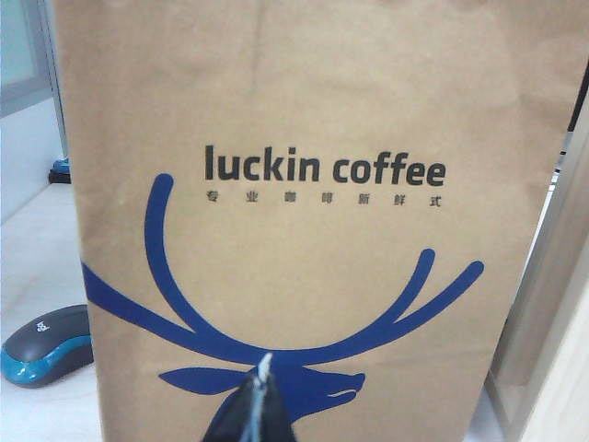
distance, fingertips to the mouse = 30.1 cm
